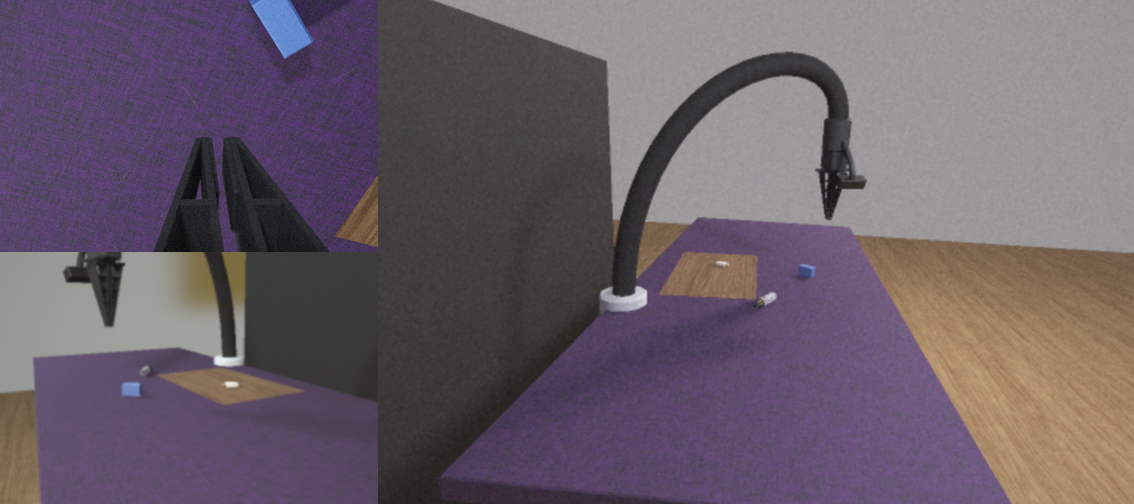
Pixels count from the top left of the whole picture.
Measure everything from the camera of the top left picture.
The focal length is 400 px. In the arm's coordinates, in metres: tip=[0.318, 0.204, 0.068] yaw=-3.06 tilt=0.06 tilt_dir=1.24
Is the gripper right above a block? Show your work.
Block: pixel (279, 18)
Going straight down, the gripper lands at: (201, 5)
Error right in the picture ≈ 0.040 m
Error up in the picture ≈ 0.001 m
Picture right, in the arm's axes = (cos(yaw), sin(yaw)) = (cos(-3.06), sin(-3.06)) = (-0.997, -0.082)
Picture up, in the arm's axes = (-sin(yaw), cos(yaw)) = (0.082, -0.997)
Move = error right * picture right + error up * picture up = 0.040 * (-0.997, -0.082) + 0.001 * (0.082, -0.997) = (-0.040, -0.004) m
Goal = tip + move = (0.318, 0.204) + (-0.040, -0.004) = (0.278, 0.200) m
Distance to move = sqrt((-0.040)^2 + (-0.004)^2) = 0.040 m
Lined up (within 0.02 m)? 0.040 >= 0.02, so no
